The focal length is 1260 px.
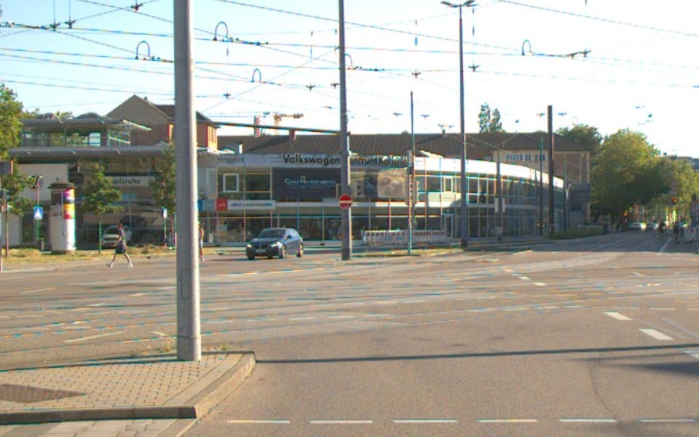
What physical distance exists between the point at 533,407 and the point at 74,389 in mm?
4127

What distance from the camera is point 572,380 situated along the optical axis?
13296 mm

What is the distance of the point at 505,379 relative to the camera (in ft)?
43.5

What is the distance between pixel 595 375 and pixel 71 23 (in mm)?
15649

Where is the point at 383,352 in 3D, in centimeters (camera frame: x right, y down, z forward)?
(42, 161, 1581)

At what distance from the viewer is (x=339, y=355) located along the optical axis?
15454 millimetres

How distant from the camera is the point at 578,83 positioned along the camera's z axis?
4199cm

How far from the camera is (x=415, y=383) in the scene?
12.9 metres

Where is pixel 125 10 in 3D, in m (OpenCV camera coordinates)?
(-4.22, -3.75, 24.10)

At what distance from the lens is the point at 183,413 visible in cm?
1018

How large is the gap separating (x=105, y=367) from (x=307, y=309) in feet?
36.0

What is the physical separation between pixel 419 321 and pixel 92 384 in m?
8.95

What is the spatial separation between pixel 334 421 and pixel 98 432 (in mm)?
1908

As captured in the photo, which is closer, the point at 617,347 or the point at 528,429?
the point at 528,429

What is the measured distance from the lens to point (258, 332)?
18609 mm

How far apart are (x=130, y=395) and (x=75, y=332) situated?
8.80 m

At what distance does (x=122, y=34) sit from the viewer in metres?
26.2

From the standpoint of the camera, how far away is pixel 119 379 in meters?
12.0

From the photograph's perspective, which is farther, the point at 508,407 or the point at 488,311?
the point at 488,311

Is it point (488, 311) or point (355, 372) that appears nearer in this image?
point (355, 372)

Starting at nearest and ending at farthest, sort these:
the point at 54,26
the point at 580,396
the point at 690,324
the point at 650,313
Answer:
the point at 580,396 → the point at 690,324 → the point at 650,313 → the point at 54,26

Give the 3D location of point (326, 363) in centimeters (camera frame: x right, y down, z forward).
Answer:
(-27, 159, 1454)

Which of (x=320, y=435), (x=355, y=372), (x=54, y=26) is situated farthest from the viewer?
(x=54, y=26)
